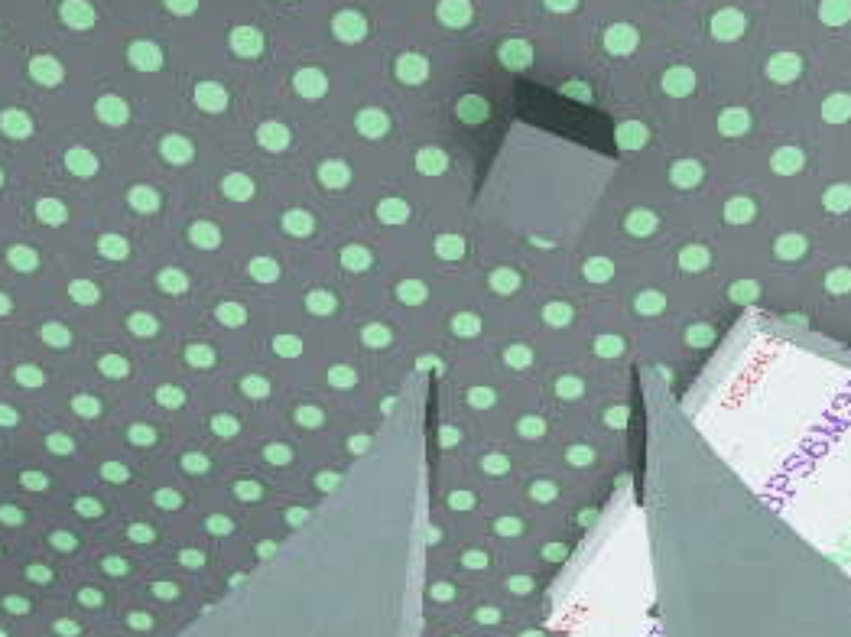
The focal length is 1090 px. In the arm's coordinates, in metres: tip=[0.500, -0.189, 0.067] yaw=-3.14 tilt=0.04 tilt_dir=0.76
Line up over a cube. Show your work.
Cube: pixel (544, 164)
Where the gripper would land: (533, 156)
Error right in the image ≈ 0.003 m
Error up in the image ≈ -0.002 m
Image right, in the arm's axes = (cos(yaw), sin(yaw)) = (cos(-3.14), sin(-3.14)) = (-1.000, -0.002)
Image up, in the arm's axes = (-sin(yaw), cos(yaw)) = (0.002, -1.000)
Move = error right × image right + error up × image up = 0.003 × (-1.000, -0.002) + (-0.002) × (0.002, -1.000) = (-0.003, 0.002) m
Goal = tip + move = (0.500, -0.189) + (-0.003, 0.002) = (0.497, -0.187) m
Length of the move = √((-0.003)² + 0.002²) = 0.004 m
Lined up before moving (within 0.02 m)? 0.004 < 0.02, so yes
